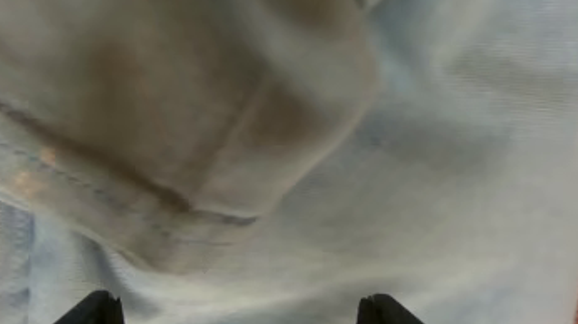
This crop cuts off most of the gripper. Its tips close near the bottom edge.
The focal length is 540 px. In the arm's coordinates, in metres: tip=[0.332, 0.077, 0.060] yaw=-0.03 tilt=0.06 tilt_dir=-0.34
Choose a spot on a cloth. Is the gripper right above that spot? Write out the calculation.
Cloth: at (263, 116)
Spot straight below the gripper: (226, 155)
Offset right in the picture: about 0.010 m
Offset up in the picture: about 0.011 m
Picture right, in the arm's axes = (cos(yaw), sin(yaw)) = (cos(-0.03), sin(-0.03)) = (1.000, -0.030)
Picture up, in the arm's axes = (-sin(yaw), cos(yaw)) = (0.030, 1.000)
Move = offset right * picture right + offset up * picture up = 0.010 * (1.000, -0.030) + 0.011 * (0.030, 1.000) = (0.010, 0.011) m
Goal = tip + move = (0.332, 0.077) + (0.010, 0.011) = (0.342, 0.088) m
Distance to move = sqrt(0.010^2 + 0.011^2) = 0.015 m
Lined up (within 0.02 m)? 0.015 < 0.02, so yes
